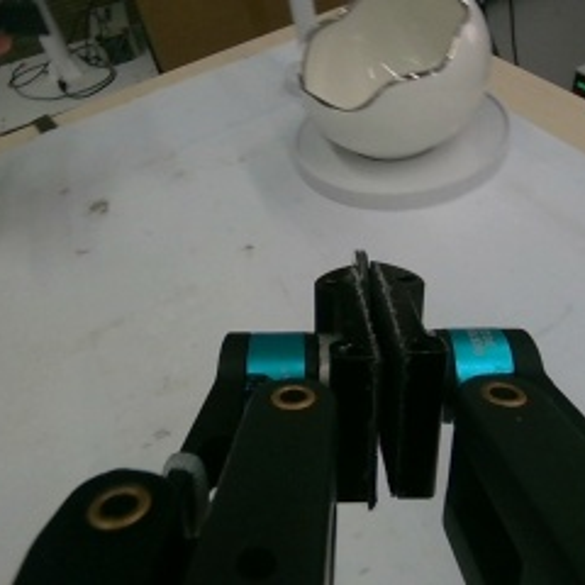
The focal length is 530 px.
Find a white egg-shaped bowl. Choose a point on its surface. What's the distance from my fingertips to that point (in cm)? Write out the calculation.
Where the fingertips would meet: at (350, 323), depth ≈ 11.2 cm
White egg-shaped bowl: at (398, 57), depth ≈ 40.5 cm
Ahead = object depth - fingertip depth = 40.5 - 11.2 = 29.3 cm
Right of the fingertips ≈ 6.0 cm
Down from the fingertips ≈ -18.7 cm
Straight-line distance = sqrt(ahead^2 + right^2 + down^2) = sqrt(29.3^2 + 6.0^2 + (-18.7)^2) = 35.3 cm
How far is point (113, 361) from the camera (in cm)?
32.5
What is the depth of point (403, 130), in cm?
34.5
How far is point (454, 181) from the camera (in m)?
0.363
